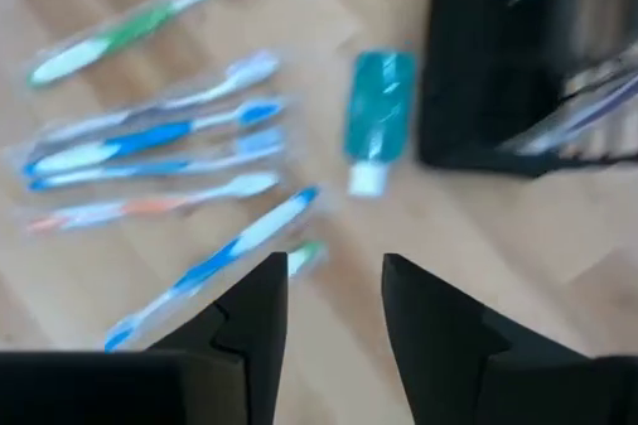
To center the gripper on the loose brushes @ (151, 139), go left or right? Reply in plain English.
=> That's left.
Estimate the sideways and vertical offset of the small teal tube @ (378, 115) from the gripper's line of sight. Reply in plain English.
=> Move 0.041 meters right and 0.014 meters up.
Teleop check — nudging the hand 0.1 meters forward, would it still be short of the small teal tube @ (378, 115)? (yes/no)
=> yes
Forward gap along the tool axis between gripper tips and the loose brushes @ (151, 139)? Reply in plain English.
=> 0.177 meters along the approach axis.
